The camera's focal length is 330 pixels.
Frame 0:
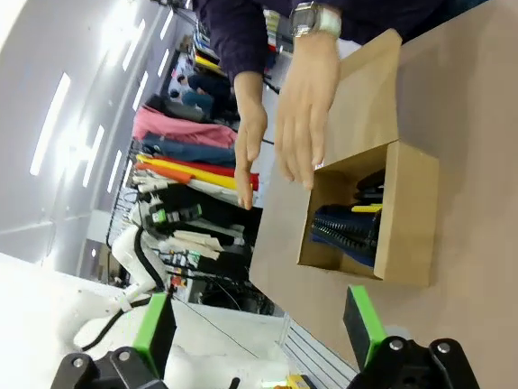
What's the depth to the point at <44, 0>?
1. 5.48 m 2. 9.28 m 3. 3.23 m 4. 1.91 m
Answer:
4
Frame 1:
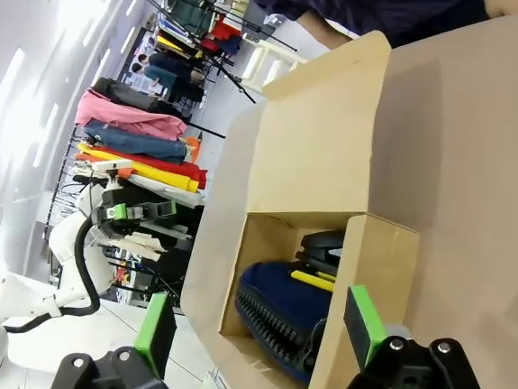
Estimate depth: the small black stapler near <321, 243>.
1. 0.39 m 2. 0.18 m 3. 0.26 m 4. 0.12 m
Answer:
1
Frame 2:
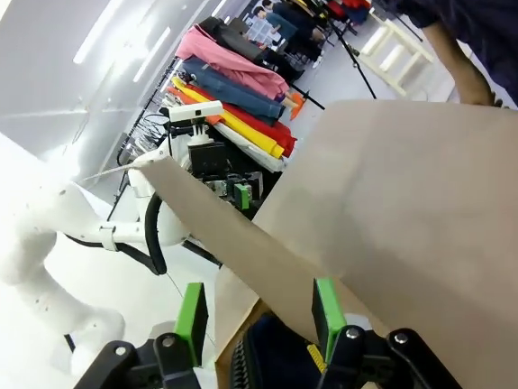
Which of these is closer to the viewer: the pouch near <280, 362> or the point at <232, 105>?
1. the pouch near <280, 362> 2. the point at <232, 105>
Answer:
1
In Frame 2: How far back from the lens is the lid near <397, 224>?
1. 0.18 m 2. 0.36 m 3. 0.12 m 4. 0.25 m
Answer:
2
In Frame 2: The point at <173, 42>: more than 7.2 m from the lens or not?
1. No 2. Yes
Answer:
1
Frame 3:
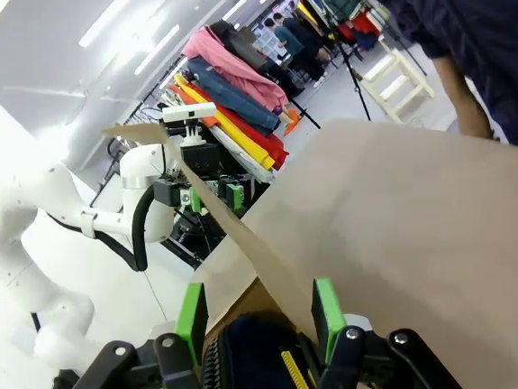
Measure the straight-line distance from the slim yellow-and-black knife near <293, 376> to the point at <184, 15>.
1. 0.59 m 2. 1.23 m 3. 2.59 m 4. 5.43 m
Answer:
4
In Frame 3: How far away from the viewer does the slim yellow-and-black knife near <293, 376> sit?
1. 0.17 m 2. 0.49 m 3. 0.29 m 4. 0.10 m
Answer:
3
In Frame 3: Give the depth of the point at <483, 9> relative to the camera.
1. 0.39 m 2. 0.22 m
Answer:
2
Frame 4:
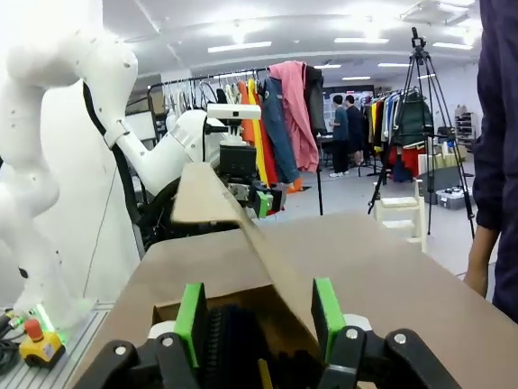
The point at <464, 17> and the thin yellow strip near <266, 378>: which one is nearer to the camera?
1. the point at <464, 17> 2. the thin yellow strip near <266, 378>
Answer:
2
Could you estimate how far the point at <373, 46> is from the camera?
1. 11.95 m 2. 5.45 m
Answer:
2
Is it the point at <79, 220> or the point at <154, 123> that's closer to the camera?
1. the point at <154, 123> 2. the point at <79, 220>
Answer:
1
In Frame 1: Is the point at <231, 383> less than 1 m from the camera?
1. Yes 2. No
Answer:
1
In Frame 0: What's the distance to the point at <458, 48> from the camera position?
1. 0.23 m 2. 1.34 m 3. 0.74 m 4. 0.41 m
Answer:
4
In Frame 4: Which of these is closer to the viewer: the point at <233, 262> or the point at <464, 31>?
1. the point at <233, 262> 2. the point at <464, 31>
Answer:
1
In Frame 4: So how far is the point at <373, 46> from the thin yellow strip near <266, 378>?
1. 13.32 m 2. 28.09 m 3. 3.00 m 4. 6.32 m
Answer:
4
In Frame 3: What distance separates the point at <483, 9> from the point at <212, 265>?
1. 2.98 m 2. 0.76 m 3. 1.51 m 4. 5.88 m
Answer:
2
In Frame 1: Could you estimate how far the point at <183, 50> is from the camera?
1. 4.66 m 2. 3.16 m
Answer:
1
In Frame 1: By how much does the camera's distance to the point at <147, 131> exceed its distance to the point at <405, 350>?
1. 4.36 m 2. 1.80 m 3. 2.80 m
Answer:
2
